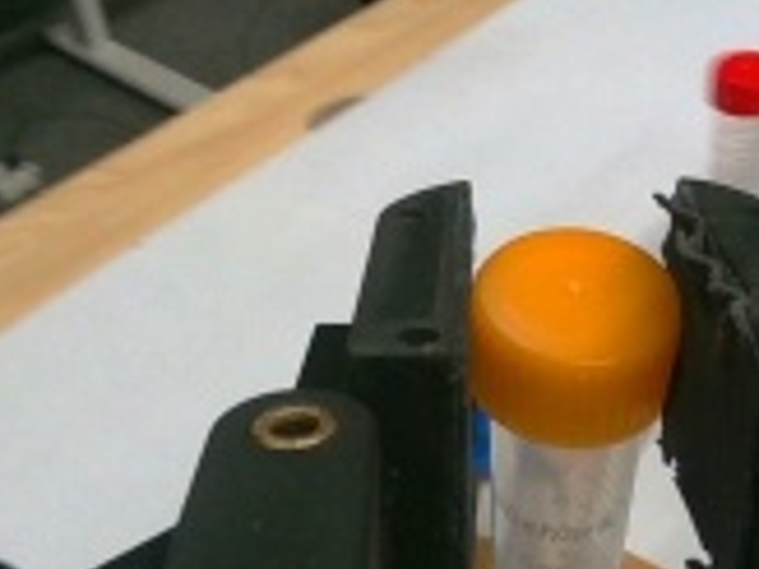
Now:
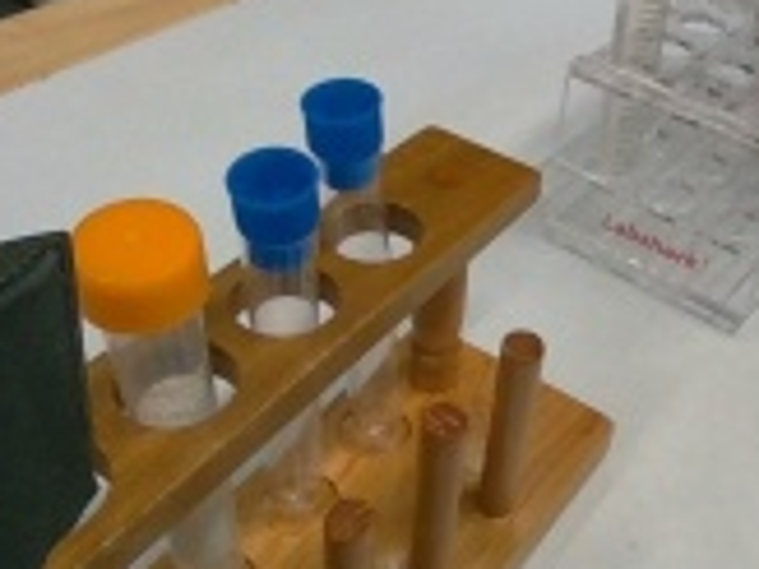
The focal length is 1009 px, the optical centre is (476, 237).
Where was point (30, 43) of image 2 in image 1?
[117, 195]
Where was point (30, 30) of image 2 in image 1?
[114, 178]
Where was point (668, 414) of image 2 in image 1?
out of view
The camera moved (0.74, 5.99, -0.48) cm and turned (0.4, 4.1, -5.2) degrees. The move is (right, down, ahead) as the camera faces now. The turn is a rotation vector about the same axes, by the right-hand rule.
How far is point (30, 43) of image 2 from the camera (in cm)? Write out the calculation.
Match in image 1: (117, 195)
Lens distortion: small
Without the rotation = (117, 195) rotated by (-0.4, -4.1, 5.2) degrees = (39, 164)
Disparity in y = 164 − 43 = 121 px
Pixels from centre = 164 − 237 = -73 px
Depth = (focal length × move down − pixels from centre × move ahead) ÷ disparity = (1009 × 5.99 − (-73) × (-0.48)) ÷ 121 = (6043.91 − 35.04) ÷ 121 = 6008.87 ÷ 121 = 49.7 cm
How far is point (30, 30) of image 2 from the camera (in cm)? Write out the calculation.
Match in image 1: (114, 178)
Lens distortion: small
Without the rotation = (114, 178) rotated by (-0.4, -4.1, 5.2) degrees = (37, 147)
Disparity in y = 147 − 30 = 117 px
Pixels from centre = 147 − 237 = -90 px
Depth = (focal length × move down − pixels from centre × move ahead) ÷ disparity = (1009 × 5.99 − (-90) × (-0.48)) ÷ 117 = (6043.91 − 43.2) ÷ 117 = 6000.71 ÷ 117 = 51.3 cm
